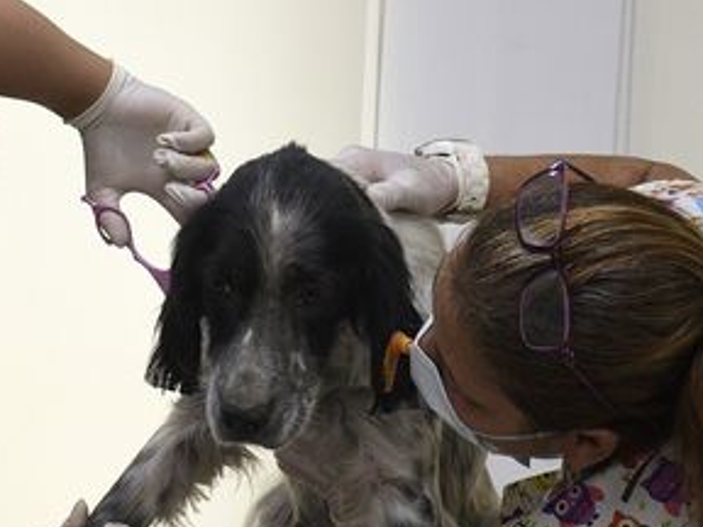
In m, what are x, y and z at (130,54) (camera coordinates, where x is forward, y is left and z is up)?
(3.68, 0.50, 0.47)

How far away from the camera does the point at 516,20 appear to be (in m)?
3.27

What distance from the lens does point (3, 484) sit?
12.4ft

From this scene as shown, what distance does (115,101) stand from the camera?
1.90 meters

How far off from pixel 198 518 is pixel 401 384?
2031mm

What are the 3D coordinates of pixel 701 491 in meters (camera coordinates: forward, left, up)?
(1.48, -0.31, -0.20)

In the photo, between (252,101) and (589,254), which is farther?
(252,101)

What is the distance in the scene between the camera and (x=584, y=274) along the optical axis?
1.45 metres

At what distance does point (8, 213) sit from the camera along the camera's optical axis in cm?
375

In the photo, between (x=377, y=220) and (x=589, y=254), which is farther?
(x=377, y=220)

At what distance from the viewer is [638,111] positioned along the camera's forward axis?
3516 mm

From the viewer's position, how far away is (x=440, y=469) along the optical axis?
6.26 feet

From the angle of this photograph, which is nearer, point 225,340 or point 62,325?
point 225,340

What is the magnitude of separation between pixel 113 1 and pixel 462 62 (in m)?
0.88

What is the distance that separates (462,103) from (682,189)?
1485 millimetres

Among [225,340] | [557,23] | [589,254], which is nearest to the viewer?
[589,254]

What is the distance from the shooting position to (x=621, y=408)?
1.51 m

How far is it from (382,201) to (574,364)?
1.59 feet

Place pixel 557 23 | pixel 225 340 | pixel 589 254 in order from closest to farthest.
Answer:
pixel 589 254 < pixel 225 340 < pixel 557 23

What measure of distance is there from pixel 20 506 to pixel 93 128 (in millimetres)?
2023

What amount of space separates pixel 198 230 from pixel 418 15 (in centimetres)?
165

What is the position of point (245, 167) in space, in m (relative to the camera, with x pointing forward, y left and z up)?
(1.77, 0.11, 0.10)

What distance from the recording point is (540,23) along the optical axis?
10.7 feet
